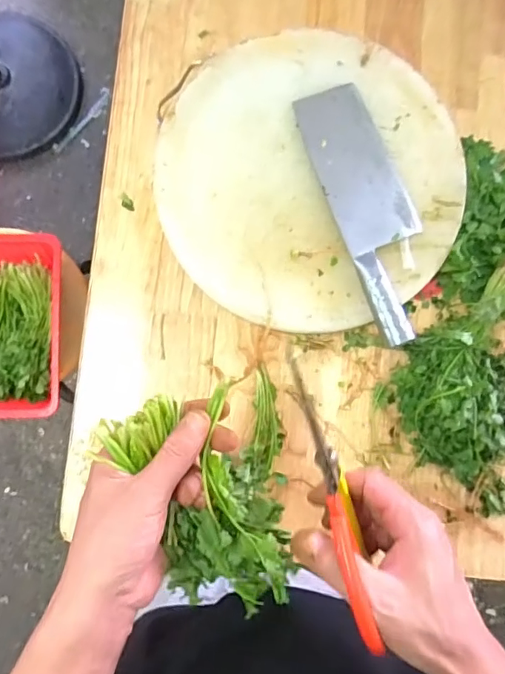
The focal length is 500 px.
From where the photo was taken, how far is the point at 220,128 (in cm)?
60.1

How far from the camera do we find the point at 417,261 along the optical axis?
59.6 cm

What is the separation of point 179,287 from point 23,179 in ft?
3.19

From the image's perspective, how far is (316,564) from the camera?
293mm

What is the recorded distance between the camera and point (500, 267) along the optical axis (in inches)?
24.09

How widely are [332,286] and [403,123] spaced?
219mm

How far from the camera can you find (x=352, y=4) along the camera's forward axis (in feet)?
2.17

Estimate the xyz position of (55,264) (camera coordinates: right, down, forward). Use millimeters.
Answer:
(-329, -122, 839)

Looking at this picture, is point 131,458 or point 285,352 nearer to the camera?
point 131,458

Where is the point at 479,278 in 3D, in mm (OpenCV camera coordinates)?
(280, -72, 621)

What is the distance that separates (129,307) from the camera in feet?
2.01

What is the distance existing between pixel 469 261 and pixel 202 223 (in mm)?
327

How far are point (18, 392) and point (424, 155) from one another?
73.5cm

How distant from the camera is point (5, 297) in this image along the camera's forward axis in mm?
874

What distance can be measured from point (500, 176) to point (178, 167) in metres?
0.40

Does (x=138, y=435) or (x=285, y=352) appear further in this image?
(x=285, y=352)

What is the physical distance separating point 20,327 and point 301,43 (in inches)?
24.43

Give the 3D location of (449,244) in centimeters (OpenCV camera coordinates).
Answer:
(23.3, -10.9, 59.7)

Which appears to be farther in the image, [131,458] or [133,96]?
[133,96]

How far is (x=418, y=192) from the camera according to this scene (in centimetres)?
60.3

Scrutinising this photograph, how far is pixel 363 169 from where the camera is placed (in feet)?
1.97
